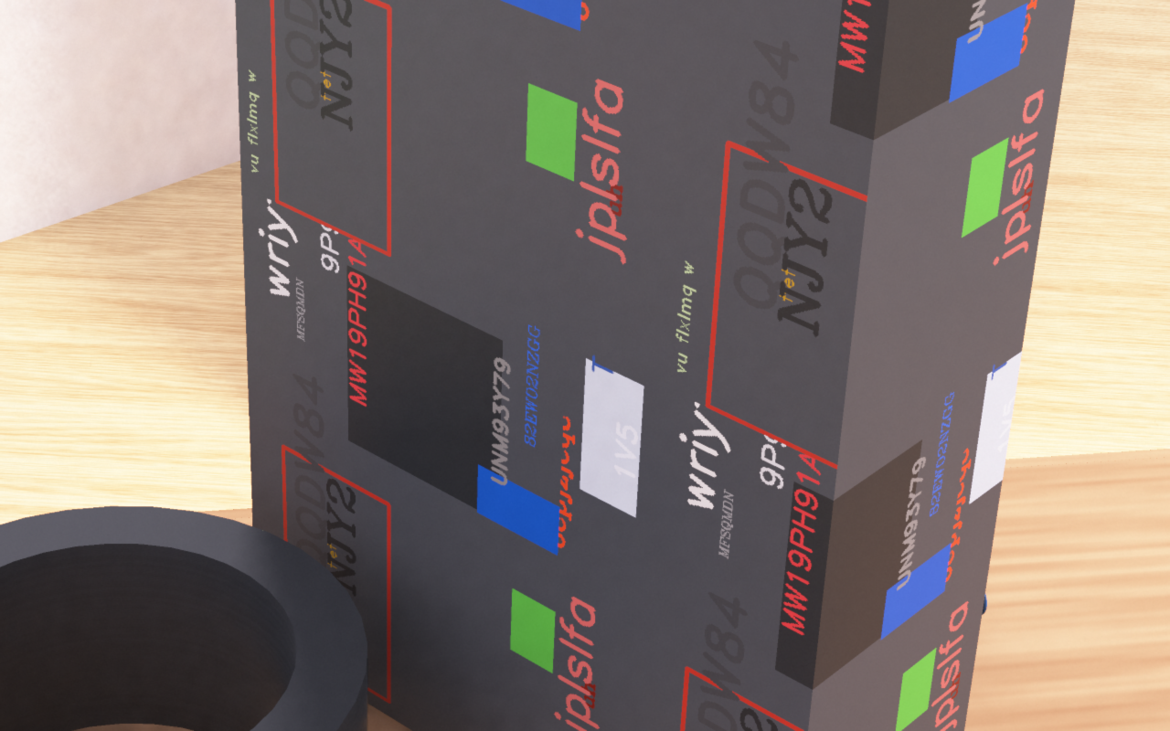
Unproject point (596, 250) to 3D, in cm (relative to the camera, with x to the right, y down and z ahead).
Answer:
(0.2, -2.1, 45.6)

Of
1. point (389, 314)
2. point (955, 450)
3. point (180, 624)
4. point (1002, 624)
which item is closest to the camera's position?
point (955, 450)

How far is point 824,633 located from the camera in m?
0.456

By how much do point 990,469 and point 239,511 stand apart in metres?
0.213

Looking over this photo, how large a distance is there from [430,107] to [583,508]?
0.082 metres

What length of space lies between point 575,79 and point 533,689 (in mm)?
138

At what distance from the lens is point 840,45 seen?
0.401m

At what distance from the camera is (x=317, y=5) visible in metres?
0.481

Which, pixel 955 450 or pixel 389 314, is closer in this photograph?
pixel 955 450

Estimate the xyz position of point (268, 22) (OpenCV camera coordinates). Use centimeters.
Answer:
(-6.2, -6.7, 49.3)

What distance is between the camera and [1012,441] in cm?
338.7

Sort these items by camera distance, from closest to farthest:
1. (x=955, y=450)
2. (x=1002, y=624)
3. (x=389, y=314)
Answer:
(x=955, y=450)
(x=389, y=314)
(x=1002, y=624)

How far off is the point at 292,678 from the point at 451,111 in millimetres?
115

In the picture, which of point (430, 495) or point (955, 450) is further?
point (430, 495)

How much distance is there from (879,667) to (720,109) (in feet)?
0.395

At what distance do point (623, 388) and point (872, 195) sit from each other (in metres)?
0.075

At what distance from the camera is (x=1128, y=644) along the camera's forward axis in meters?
0.589

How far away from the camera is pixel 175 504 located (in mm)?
3180

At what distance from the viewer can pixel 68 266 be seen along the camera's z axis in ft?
12.113

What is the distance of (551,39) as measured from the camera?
0.443 meters

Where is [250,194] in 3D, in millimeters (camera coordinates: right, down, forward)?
(-68, -35, 517)

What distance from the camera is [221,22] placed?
3867mm

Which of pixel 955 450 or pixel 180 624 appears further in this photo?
pixel 180 624
